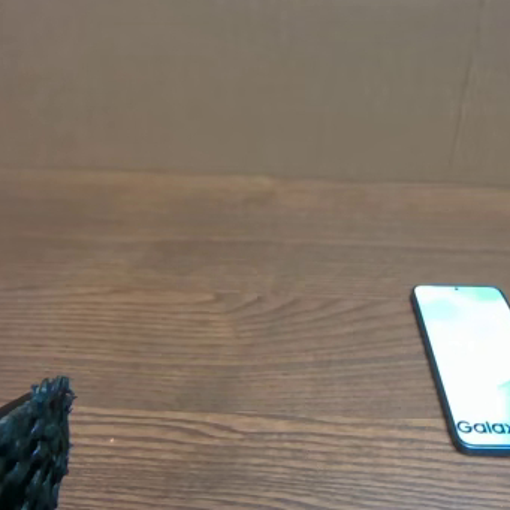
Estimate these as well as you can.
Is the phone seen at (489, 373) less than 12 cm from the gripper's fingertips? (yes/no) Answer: no
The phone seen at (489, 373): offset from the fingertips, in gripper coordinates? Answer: right: 12.3 cm, then down: 14.9 cm, then forward: 18.1 cm
